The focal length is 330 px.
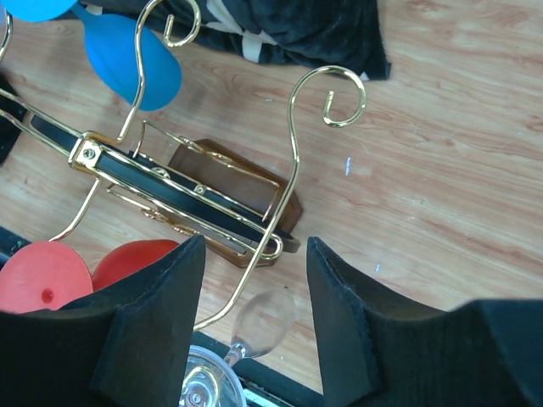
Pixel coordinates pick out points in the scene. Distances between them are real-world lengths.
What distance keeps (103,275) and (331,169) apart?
0.31 m

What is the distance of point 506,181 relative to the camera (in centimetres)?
41.5

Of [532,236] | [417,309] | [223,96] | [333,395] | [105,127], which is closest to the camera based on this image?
[417,309]

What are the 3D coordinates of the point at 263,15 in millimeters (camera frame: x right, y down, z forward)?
(-7, -226, 398)

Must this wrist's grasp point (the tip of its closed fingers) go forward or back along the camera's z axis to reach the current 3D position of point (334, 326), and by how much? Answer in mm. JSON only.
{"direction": "back", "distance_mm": 60}

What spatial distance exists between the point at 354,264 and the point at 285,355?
0.500ft

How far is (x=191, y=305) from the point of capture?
0.12 metres

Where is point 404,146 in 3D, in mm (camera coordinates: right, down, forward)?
(184, -75, 448)

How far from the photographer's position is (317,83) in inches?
19.22

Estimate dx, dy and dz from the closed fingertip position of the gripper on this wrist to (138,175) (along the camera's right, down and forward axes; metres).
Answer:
(-0.074, -0.036, 0.054)

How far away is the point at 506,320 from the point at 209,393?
0.666 feet

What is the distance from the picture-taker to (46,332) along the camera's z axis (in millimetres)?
45

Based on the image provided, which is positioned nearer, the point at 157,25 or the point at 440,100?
the point at 440,100

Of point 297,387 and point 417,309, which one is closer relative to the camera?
point 417,309

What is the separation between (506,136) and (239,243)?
1.322 feet

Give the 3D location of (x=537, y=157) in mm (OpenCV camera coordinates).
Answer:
(339, -56, 412)

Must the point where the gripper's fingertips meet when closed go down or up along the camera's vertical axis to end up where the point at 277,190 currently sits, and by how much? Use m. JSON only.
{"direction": "up", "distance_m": 0.034}

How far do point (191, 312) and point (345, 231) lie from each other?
13.79 inches

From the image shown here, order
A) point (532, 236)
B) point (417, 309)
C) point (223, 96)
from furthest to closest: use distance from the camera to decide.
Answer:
point (223, 96), point (532, 236), point (417, 309)

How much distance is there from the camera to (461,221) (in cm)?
41.9

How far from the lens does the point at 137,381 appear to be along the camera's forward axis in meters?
0.07

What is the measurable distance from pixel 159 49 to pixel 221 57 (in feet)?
0.63

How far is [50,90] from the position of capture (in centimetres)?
59.3

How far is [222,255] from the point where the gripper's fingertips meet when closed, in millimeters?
336

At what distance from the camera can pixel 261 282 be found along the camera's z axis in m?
0.46

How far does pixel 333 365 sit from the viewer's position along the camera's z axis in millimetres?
91
